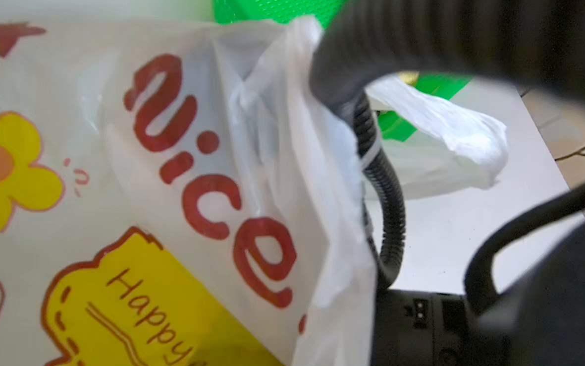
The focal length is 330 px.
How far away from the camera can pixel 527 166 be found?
488 mm

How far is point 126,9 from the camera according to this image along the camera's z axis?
338 mm

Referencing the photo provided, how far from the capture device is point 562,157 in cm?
56.8

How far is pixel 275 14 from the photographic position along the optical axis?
1.282 feet
